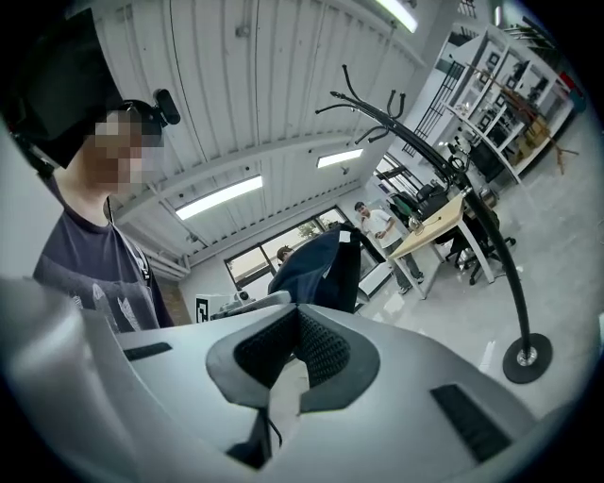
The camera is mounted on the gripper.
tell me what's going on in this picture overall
it's a wide fisheye view of a bright indoor workspace with a white ceiling and strip lights. a person with a blurred face is close by on the left, and another person in a light top stands near a table further back. the bottom of the view is filled by a smooth grey piece of equipment.
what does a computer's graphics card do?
it handles the work of drawing images and video so they can be shown on a screen.
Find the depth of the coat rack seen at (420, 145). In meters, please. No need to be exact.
0.4 m
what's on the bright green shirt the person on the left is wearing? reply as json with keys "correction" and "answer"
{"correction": "the shirt isn't bright green, it's a dark purplish navy", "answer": "there's a pale design on the front"}
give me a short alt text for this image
fisheye view of a bright workshop-like room with two people, a table, shelves and a stand with hooks.
